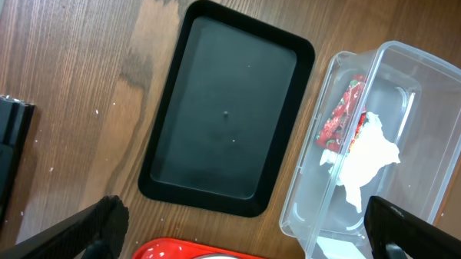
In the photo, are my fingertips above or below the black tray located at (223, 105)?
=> below
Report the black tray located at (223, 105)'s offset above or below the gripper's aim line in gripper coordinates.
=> down: 0.071 meters
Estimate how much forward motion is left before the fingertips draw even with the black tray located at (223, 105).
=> 0.273 meters
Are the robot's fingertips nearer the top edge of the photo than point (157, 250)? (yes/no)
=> yes
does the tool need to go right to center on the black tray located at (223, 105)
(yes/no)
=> no
